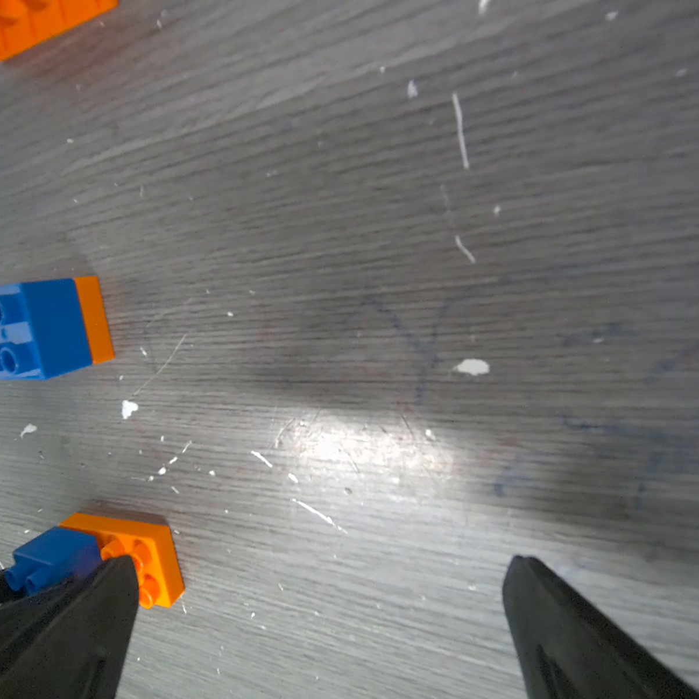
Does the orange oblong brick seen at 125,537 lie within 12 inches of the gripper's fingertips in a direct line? Yes
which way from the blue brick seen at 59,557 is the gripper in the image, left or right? Right
